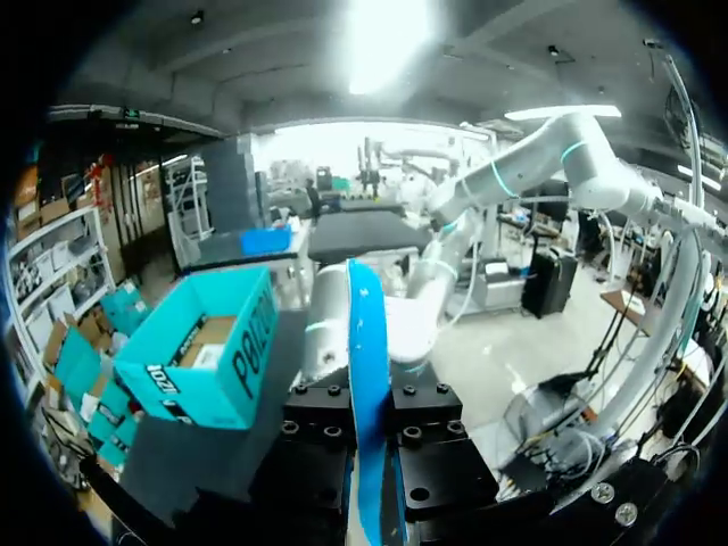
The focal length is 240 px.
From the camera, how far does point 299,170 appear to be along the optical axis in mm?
4053

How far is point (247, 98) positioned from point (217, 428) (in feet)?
16.007

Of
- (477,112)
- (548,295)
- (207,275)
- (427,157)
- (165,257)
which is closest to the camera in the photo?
(207,275)

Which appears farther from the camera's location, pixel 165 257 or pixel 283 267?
pixel 165 257

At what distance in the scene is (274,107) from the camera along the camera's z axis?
342.2cm

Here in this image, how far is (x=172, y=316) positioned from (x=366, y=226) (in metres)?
1.520

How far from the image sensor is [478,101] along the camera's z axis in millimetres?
3360

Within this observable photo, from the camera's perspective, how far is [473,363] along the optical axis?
144.2cm

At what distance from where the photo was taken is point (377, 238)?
59.00 inches

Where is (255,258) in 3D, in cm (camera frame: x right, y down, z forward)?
(-68.7, -12.6, 131.5)

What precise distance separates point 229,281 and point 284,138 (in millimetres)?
4296

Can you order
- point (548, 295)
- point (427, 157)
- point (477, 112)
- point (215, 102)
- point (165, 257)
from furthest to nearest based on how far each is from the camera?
point (477, 112) → point (165, 257) → point (215, 102) → point (548, 295) → point (427, 157)

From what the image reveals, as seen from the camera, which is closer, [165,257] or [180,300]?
[180,300]

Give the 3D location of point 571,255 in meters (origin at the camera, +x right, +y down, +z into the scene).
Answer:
(1.778, -0.217, 1.573)

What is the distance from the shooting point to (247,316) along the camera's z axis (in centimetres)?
44.0

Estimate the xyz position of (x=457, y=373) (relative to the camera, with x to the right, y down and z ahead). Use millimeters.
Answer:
(551, 594, 1375)

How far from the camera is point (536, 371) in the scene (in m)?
1.290

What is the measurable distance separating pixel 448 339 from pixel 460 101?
14.752 feet

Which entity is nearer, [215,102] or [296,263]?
[296,263]

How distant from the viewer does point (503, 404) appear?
1096 millimetres

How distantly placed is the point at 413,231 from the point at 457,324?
836 mm

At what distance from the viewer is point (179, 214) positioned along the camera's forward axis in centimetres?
321.1

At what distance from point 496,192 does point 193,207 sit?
460.4cm
